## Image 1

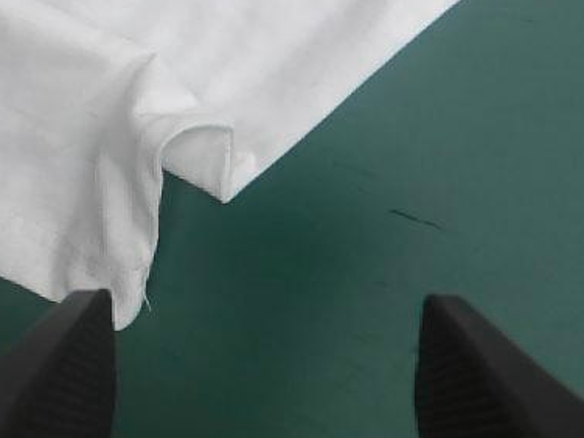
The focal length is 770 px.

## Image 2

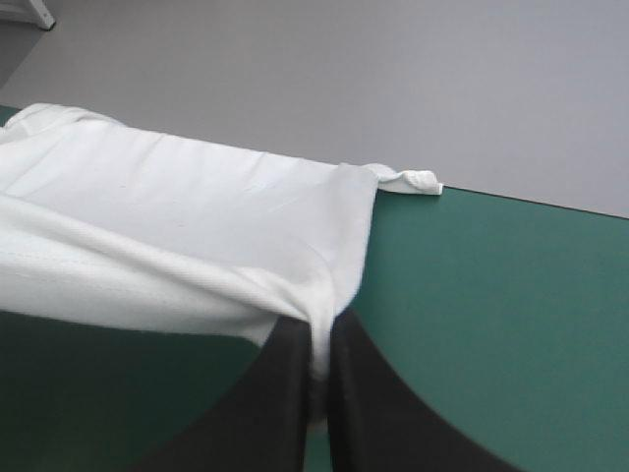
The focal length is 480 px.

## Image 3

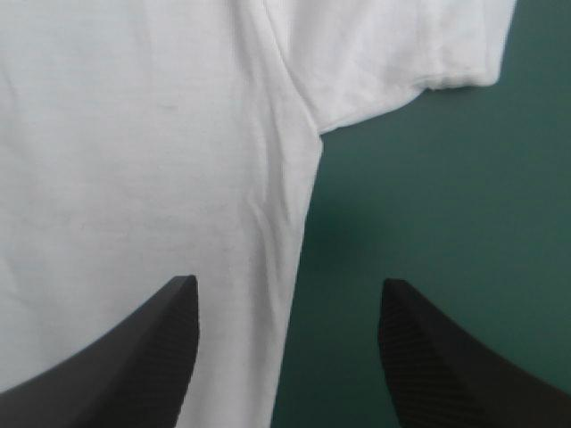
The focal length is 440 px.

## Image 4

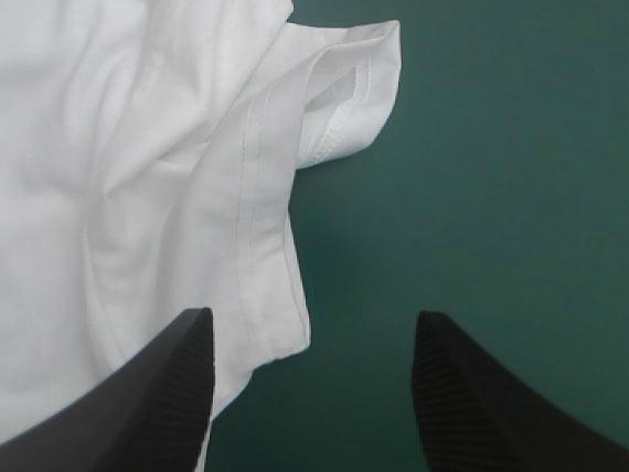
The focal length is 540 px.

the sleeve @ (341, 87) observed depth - 24.0 cm
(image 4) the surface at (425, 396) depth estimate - 11.3 cm
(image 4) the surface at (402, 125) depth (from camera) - 24.4 cm
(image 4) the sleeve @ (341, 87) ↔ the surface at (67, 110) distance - 12.0 cm
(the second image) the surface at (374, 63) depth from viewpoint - 55.0 cm
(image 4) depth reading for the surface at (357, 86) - 24.1 cm
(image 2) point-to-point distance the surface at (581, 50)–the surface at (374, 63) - 21.9 cm
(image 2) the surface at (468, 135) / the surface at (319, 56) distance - 20.0 cm
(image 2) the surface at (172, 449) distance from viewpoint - 6.3 cm
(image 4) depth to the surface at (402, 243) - 24.8 cm
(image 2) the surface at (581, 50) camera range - 52.3 cm
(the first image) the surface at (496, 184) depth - 27.1 cm
